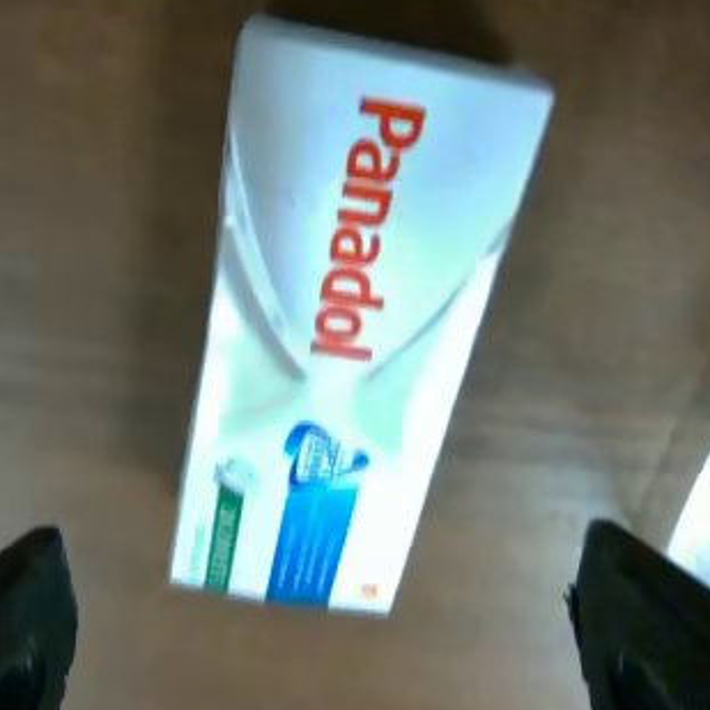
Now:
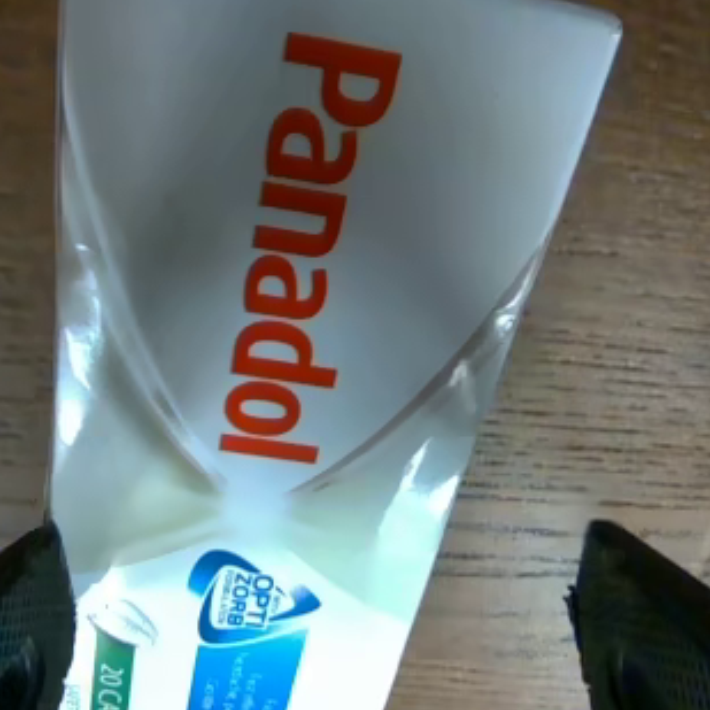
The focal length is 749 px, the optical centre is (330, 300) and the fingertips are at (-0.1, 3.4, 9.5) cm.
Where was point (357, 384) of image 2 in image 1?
[397, 307]
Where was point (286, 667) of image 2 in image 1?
[345, 510]
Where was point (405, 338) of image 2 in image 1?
[428, 277]
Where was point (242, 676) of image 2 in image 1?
[316, 518]
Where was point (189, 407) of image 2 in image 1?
[292, 322]
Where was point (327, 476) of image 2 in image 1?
[377, 370]
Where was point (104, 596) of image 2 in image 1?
[227, 454]
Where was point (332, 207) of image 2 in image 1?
[383, 197]
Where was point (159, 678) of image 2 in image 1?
[259, 517]
